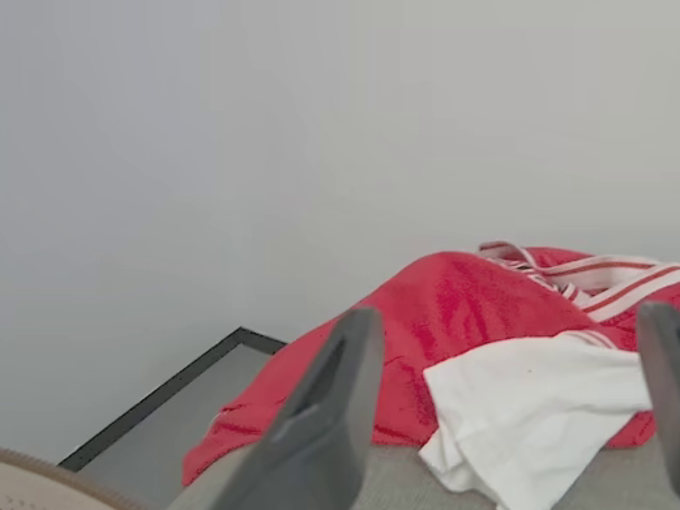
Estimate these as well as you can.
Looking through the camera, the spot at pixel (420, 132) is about 70 centimeters away.
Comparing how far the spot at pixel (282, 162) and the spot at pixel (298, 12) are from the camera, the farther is the spot at pixel (282, 162).
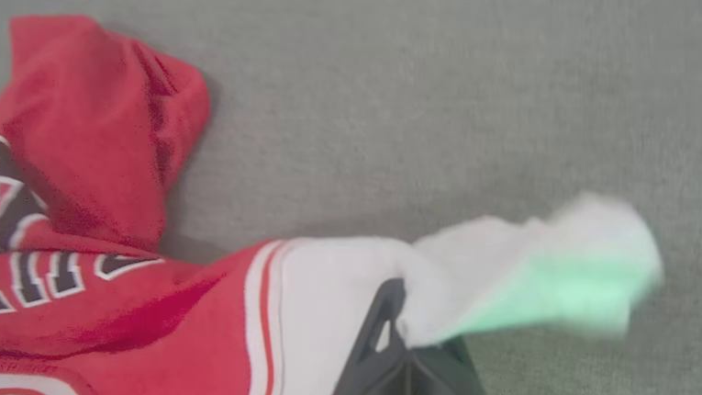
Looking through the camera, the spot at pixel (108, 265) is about 20 centimeters away.
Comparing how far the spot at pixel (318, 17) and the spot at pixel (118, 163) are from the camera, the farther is the spot at pixel (318, 17).
